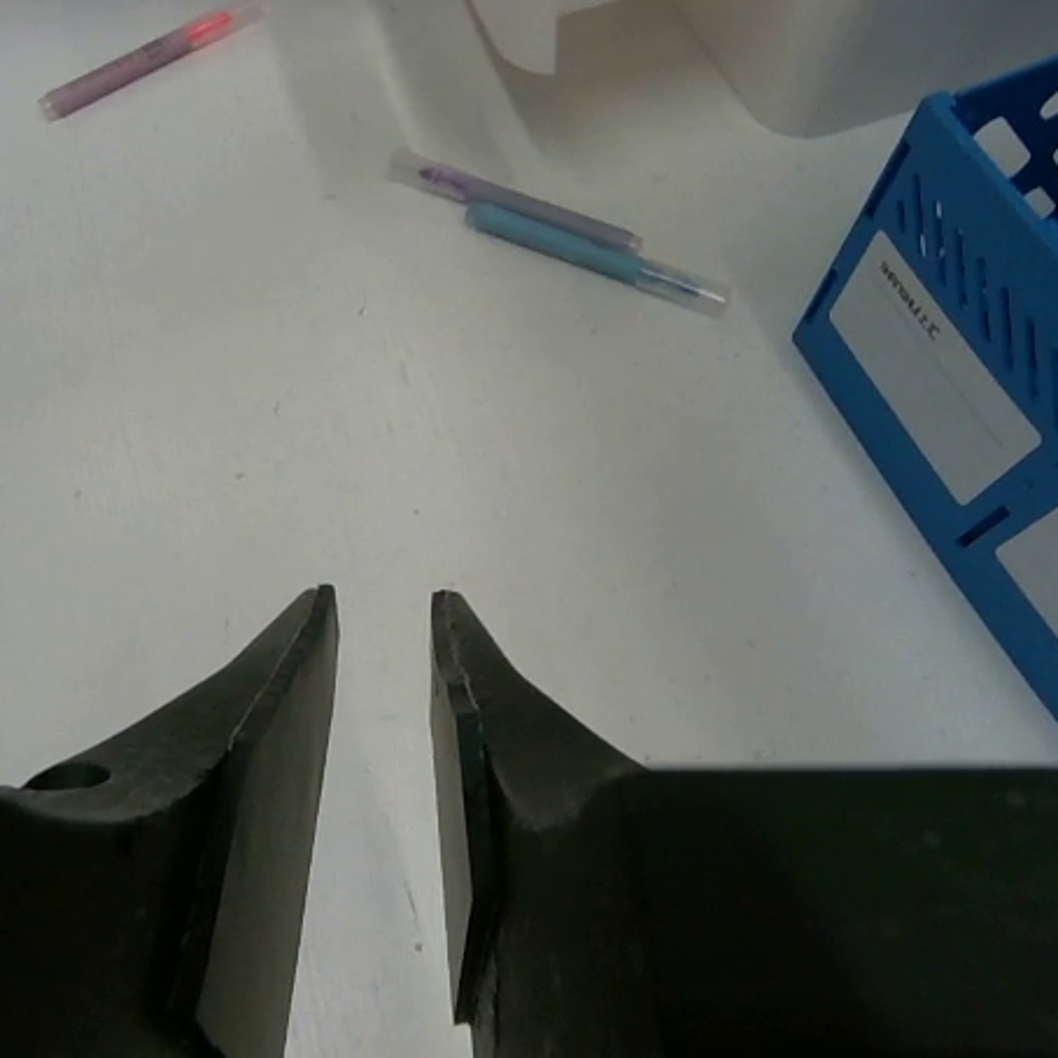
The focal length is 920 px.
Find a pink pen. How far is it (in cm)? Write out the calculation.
Location: (241, 10)
Endpoints: (43, 111), (256, 5)
Apparent size = √((256 − 43)² + (111 − 5)²) = 238 px
Real size ≈ 12.3 cm
Depth = focal length × real size ÷ apparent size = 920 × 12.3 ÷ 238 = 47.5 cm
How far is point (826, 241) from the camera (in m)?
0.398
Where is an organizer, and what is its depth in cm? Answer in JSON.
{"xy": [982, 334], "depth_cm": 27.6}
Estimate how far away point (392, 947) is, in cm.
29.4
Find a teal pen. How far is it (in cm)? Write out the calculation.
Location: (495, 220)
Endpoints: (470, 210), (725, 304)
Apparent size = √((725 − 470)² + (304 − 210)²) = 272 px
Real size ≈ 11.8 cm
Depth = focal length × real size ÷ apparent size = 920 × 11.8 ÷ 272 = 39.9 cm
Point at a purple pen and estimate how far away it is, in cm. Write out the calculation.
Location: (436, 178)
Endpoints: (391, 161), (637, 250)
Apparent size = √((637 − 391)² + (250 − 161)²) = 262 px
Real size ≈ 12.2 cm
Depth = focal length × real size ÷ apparent size = 920 × 12.2 ÷ 262 = 42.8 cm
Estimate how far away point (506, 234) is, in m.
0.400
